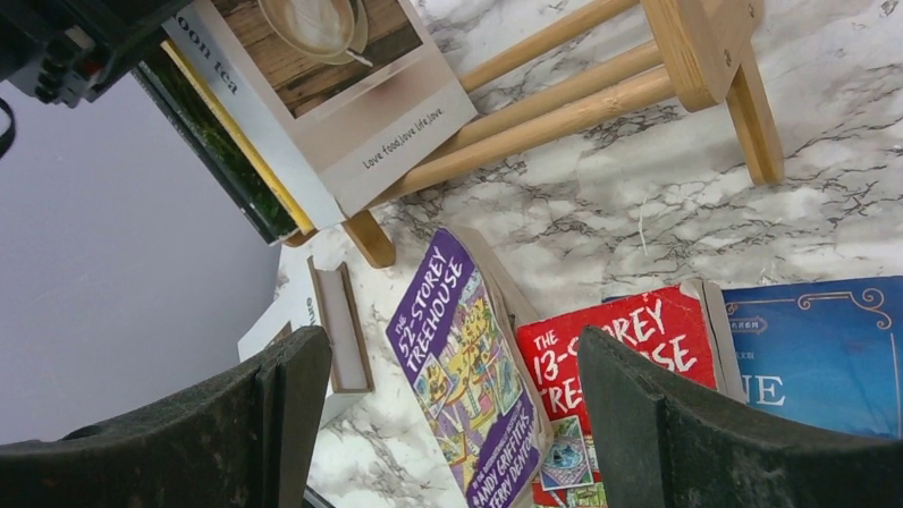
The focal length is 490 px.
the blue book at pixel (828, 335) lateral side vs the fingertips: right
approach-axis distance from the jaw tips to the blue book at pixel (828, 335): 3.5 cm
